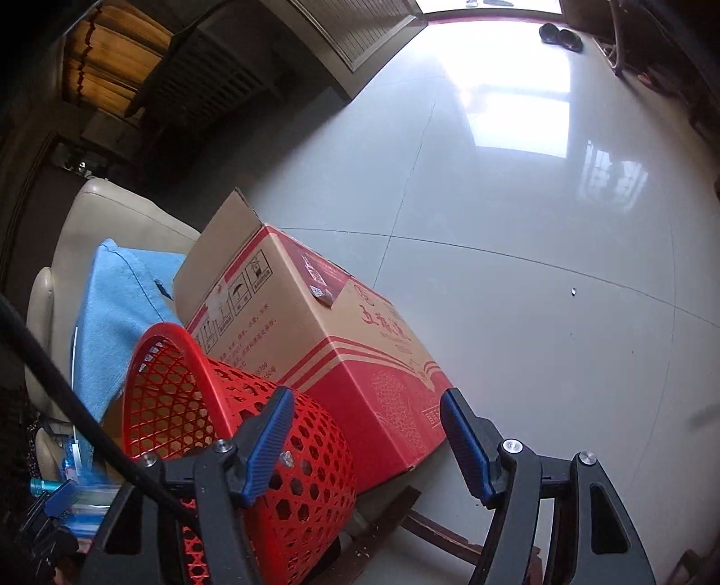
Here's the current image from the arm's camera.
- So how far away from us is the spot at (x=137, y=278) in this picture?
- about 32.9cm
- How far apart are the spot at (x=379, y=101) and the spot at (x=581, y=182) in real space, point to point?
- about 86.7cm
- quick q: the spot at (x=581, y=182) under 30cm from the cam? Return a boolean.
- false
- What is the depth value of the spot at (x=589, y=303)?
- about 43.6cm
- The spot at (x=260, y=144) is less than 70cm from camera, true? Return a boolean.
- false
